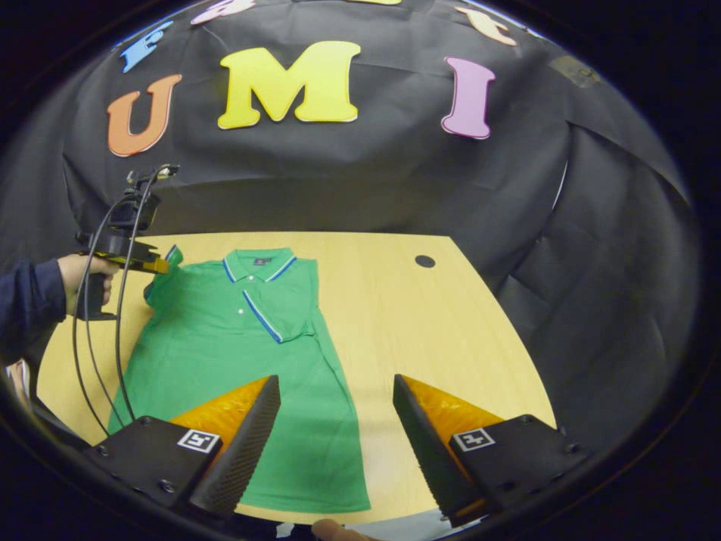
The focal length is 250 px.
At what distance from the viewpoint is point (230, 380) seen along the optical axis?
286 mm

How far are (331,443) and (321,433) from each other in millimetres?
21

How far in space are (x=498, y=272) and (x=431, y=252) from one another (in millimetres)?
373

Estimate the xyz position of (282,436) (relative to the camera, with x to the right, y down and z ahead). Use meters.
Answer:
(-0.094, 0.246, 0.230)

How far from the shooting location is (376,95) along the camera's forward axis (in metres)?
0.42

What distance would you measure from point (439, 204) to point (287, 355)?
595 millimetres

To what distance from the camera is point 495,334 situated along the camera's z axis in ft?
1.36

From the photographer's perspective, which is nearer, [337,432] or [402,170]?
[337,432]

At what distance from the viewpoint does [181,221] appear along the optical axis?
60.1 centimetres

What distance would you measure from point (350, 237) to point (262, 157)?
0.35 metres

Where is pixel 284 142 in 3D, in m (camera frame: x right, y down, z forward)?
(-0.175, -0.353, 0.487)

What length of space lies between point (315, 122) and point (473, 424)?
2.043ft

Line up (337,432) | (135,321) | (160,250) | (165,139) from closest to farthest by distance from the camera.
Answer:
(337,432) → (135,321) → (165,139) → (160,250)

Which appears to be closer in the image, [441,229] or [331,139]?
[331,139]

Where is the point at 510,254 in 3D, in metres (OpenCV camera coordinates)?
(0.547, -0.068, 0.756)

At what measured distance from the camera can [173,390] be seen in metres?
0.24

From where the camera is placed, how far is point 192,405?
23.2 centimetres

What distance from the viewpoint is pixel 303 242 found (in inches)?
25.05

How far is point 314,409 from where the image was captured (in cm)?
27.3

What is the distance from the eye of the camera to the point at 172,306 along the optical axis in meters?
0.38

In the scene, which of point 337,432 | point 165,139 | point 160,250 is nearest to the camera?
point 337,432

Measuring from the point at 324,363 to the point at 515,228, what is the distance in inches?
29.38
